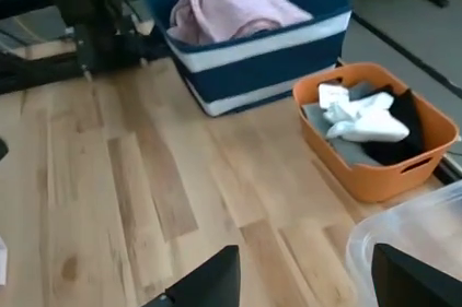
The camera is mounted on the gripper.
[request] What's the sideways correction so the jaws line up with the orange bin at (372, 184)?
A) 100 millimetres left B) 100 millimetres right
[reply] B) 100 millimetres right
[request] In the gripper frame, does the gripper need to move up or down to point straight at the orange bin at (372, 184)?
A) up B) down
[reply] B) down
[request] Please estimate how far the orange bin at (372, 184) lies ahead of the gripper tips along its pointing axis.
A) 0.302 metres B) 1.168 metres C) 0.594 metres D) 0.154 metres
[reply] A) 0.302 metres
